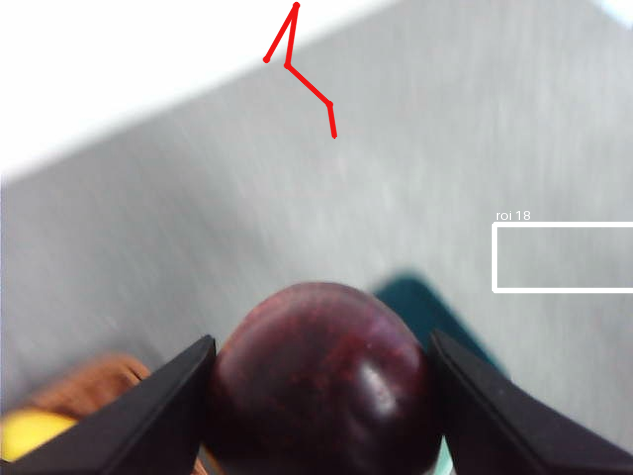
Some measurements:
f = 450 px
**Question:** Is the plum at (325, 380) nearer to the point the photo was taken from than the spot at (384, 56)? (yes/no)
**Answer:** Yes.

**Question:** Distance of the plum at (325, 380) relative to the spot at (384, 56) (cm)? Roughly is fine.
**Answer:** 68

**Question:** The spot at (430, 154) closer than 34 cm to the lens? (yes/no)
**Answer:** No.

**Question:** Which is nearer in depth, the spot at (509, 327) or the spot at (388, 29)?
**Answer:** spot at (509, 327)

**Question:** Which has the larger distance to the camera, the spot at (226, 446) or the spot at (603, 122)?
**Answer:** spot at (603, 122)

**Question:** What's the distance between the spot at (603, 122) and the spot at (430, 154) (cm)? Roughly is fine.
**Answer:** 28

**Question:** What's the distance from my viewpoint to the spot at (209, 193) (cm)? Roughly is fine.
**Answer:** 55

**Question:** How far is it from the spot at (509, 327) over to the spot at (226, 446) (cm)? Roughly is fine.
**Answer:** 46

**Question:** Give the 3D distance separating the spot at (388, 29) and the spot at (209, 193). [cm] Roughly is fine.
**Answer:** 41

